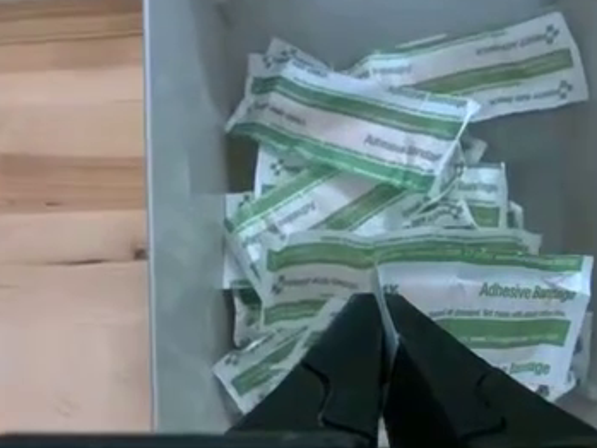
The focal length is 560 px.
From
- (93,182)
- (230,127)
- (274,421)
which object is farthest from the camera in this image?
(93,182)

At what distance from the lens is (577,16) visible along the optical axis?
0.183 metres

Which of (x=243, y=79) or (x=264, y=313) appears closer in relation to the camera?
(x=264, y=313)

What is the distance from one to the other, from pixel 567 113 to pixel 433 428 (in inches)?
6.30

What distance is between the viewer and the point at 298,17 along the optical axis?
211mm

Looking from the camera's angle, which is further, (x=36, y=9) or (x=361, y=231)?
(x=36, y=9)

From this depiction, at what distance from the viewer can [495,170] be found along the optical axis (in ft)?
0.576

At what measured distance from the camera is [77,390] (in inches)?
8.40

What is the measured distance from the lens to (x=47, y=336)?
0.216 m

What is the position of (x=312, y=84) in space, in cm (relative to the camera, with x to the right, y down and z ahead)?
(0.5, -4.9, 19.7)

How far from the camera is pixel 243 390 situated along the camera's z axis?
0.570 feet

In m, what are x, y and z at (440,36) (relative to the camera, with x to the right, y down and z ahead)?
(0.053, -0.069, 0.203)

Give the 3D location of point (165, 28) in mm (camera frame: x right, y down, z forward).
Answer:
(-34, -51, 145)

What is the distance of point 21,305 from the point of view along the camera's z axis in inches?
8.57

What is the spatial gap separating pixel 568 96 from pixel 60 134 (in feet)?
0.620

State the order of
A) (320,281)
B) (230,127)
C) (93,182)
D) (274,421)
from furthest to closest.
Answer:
(93,182) → (230,127) → (320,281) → (274,421)

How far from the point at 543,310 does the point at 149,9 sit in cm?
13.9

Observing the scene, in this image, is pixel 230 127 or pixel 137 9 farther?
pixel 137 9

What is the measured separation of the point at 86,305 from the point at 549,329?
167 mm

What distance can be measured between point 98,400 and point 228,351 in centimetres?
6.5

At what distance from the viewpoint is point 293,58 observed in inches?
7.88

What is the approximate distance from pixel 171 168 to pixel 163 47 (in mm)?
31

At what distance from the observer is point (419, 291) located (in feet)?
0.540
